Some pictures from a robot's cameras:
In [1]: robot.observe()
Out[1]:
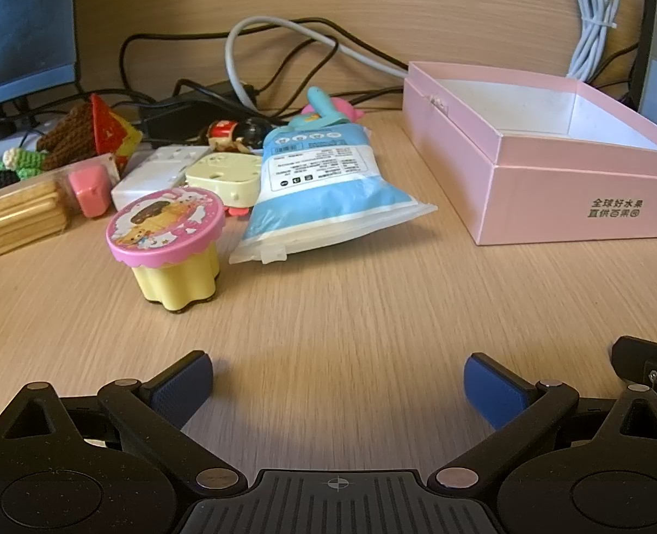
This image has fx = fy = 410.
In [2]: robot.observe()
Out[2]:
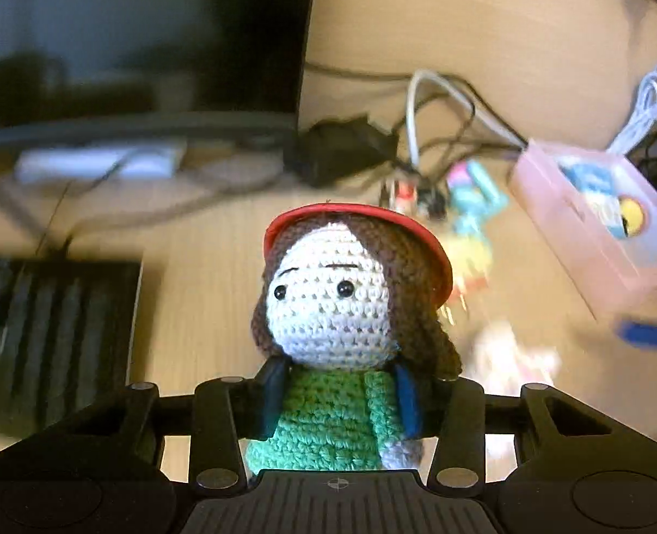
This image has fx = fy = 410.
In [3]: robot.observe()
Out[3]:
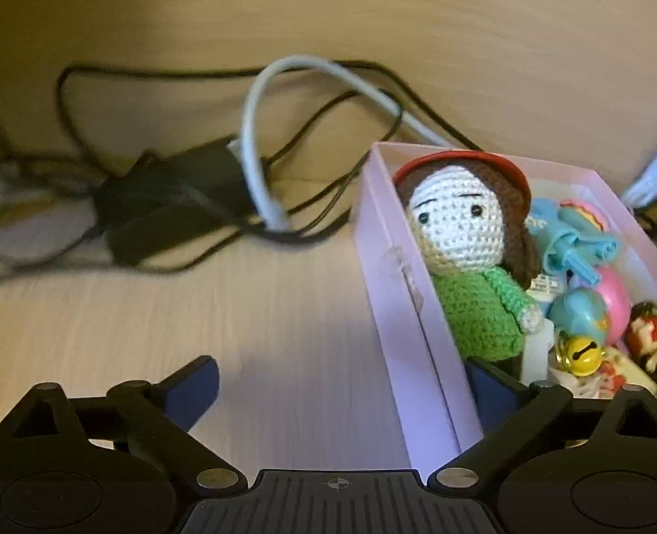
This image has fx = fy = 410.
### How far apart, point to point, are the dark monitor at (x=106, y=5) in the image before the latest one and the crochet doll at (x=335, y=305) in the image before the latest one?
219 mm.

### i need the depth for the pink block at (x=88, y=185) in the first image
237 mm.

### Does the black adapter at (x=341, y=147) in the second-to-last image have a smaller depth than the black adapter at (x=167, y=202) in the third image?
No.

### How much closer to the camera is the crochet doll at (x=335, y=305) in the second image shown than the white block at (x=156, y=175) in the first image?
146 mm.

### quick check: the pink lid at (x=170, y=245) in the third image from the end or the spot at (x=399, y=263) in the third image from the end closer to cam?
The pink lid at (x=170, y=245) in the third image from the end.

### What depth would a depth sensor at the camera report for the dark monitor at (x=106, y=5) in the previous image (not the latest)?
178 mm.

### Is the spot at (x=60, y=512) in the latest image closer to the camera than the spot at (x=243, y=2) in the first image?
Yes.

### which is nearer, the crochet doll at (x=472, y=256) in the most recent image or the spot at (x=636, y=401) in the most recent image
The spot at (x=636, y=401) in the most recent image.

